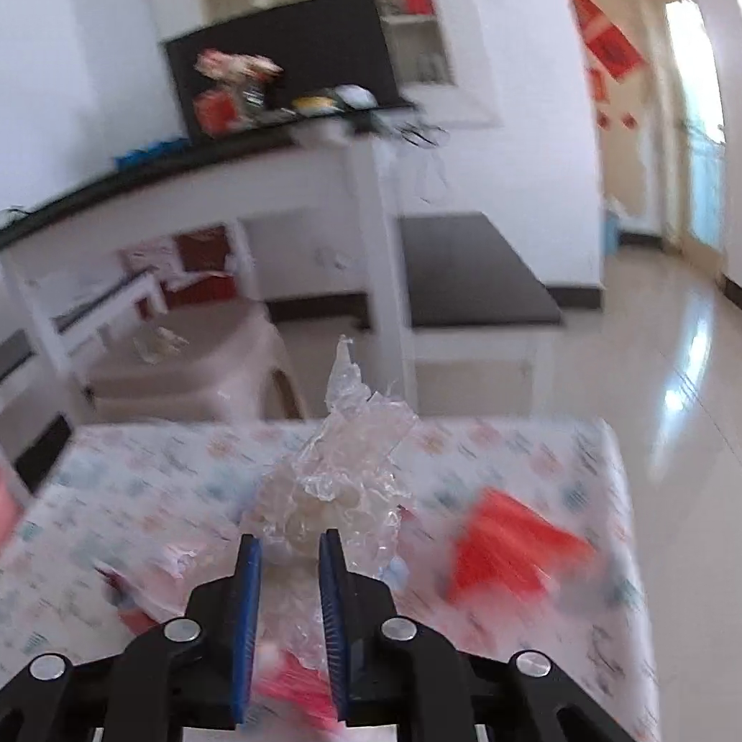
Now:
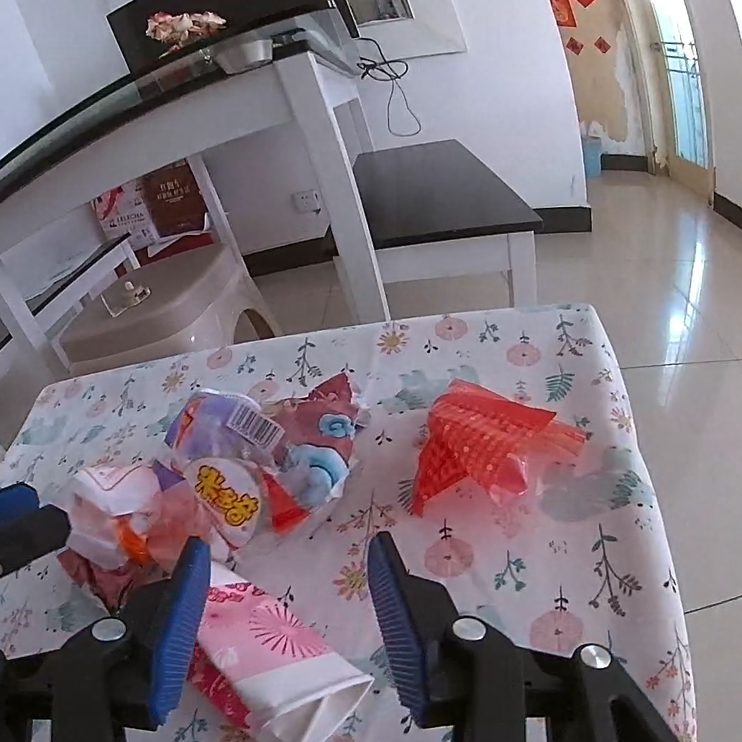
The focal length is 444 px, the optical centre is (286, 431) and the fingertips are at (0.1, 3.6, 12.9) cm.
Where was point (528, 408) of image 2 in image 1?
[549, 521]
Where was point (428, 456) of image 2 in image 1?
[464, 557]
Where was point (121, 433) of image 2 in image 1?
[170, 494]
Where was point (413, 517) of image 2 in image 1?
[449, 607]
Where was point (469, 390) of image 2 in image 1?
[500, 500]
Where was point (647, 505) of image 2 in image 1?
[637, 608]
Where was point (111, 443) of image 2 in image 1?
[159, 503]
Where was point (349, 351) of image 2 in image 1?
[395, 449]
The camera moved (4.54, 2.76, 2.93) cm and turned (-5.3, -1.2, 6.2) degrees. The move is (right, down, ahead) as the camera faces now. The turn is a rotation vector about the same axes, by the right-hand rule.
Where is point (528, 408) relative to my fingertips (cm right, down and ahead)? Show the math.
Same point in image 1: (549, 521)
Lens distortion: too large to triangulate
Estimated depth ≈ 17.2 cm
Right of the camera ≈ 10.5 cm
Down from the camera ≈ -1.0 cm
From the fingertips = (right, down, depth) − fingertips = (10.5, -1.0, 17.2) − (0.1, 3.6, 12.9) = (10.4, -4.6, 4.3) cm
Between the fingers? no
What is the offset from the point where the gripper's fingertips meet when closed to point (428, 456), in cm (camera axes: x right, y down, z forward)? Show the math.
Same point in image 1: (464, 557)
Lens distortion: too large to triangulate
Estimated depth ≈ 19.8 cm
Right of the camera ≈ 6.5 cm
Down from the camera ≈ 1.2 cm
From the fingertips = (right, down, depth) − fingertips = (6.5, 1.2, 19.8) − (0.1, 3.6, 12.9) = (6.4, -2.4, 6.9) cm
Between the fingers? no
